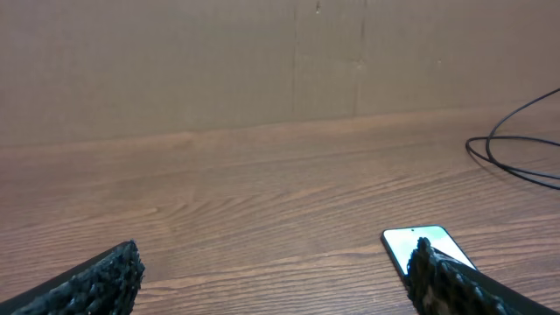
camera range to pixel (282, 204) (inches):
15.3
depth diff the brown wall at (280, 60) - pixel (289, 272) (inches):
11.3
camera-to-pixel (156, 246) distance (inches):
12.8
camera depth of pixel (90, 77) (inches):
20.8
